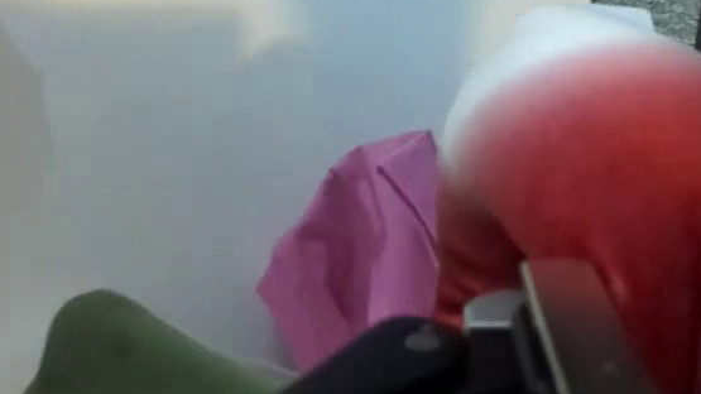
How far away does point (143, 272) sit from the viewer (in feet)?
1.168

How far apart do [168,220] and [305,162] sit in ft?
0.185

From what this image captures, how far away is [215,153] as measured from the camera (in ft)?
1.172

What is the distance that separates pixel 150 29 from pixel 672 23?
120.0cm

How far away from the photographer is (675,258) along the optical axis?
0.131 meters

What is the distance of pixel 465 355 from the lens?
0.384ft

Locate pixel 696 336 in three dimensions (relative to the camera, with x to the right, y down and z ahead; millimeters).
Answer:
(50, 20, 130)

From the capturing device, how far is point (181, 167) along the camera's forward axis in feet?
1.162

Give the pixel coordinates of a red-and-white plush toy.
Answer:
(619,133)

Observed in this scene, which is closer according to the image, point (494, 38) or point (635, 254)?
point (635, 254)

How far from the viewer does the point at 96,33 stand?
0.335m

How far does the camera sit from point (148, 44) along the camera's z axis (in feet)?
1.121

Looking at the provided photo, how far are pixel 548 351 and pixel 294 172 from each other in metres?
0.269

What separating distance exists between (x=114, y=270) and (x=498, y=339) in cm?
25.2

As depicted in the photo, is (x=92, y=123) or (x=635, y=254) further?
(x=92, y=123)

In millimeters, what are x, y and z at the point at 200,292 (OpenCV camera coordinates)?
(-57, 36, 364)

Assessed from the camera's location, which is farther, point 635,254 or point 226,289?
point 226,289

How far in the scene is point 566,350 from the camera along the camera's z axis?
0.105m
